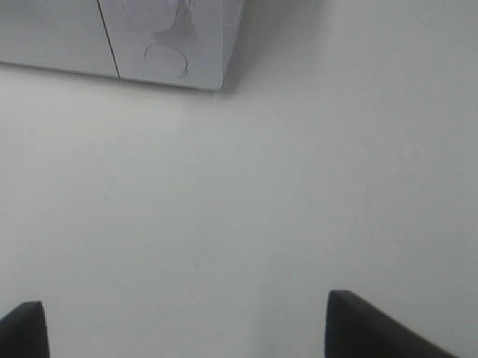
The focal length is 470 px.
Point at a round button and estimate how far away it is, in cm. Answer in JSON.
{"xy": [167, 62], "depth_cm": 38.2}
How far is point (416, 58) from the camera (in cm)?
42.3
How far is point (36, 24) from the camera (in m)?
0.38
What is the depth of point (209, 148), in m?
0.40
